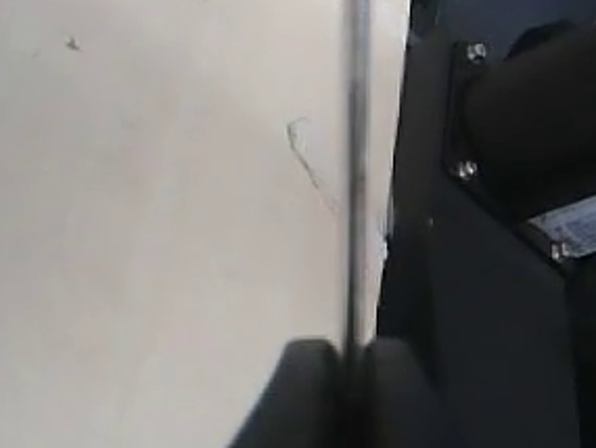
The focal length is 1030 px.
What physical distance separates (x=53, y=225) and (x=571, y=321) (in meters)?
0.265

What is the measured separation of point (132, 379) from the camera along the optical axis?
0.299m

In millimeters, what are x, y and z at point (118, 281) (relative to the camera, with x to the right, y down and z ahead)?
(-53, 17, 308)

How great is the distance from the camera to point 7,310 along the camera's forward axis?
27.8cm

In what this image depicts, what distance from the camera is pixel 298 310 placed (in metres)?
0.360

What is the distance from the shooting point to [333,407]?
10.0 centimetres

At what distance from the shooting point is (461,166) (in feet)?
1.380

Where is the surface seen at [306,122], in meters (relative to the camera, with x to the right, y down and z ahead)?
(0.003, -0.040, 0.401)

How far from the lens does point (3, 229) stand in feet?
0.937

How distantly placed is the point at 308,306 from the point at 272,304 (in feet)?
0.058

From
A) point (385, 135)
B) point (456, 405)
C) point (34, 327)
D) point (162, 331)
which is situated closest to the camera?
point (34, 327)

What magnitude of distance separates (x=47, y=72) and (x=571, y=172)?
213 mm

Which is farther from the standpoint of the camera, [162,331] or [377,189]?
[377,189]

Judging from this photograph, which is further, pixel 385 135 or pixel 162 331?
pixel 385 135

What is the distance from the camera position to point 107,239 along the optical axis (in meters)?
0.310

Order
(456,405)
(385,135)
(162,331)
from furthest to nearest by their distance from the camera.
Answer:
(385,135) > (456,405) > (162,331)

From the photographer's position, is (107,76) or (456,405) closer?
(107,76)

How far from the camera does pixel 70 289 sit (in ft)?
0.966

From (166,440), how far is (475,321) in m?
0.161

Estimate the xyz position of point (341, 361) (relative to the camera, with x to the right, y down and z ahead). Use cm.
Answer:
(0.5, 1.4, 11.1)

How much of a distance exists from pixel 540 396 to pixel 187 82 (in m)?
0.206

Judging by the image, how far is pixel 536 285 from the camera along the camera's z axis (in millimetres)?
447

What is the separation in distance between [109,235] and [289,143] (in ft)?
0.326
